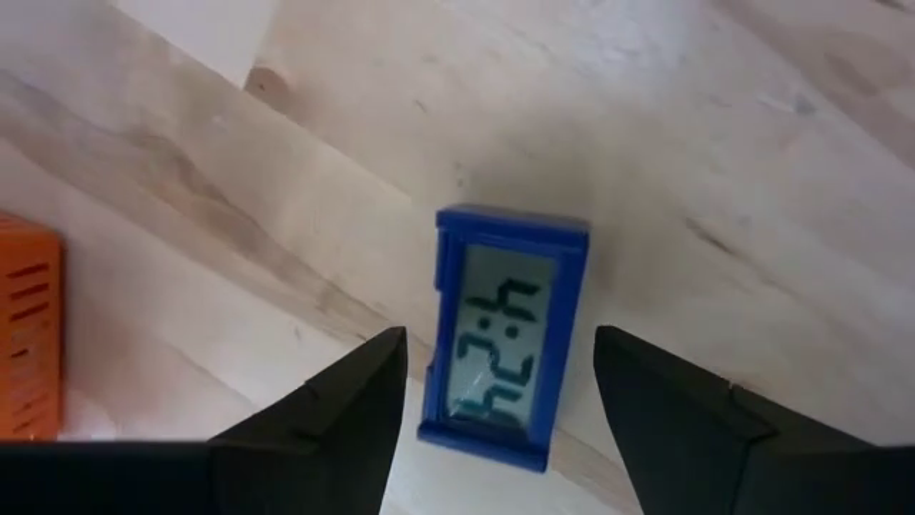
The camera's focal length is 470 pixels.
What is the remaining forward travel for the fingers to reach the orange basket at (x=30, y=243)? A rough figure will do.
About 4 centimetres along the axis.

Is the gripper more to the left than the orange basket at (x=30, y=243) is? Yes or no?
no

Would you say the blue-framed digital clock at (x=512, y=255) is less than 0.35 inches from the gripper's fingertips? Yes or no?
no

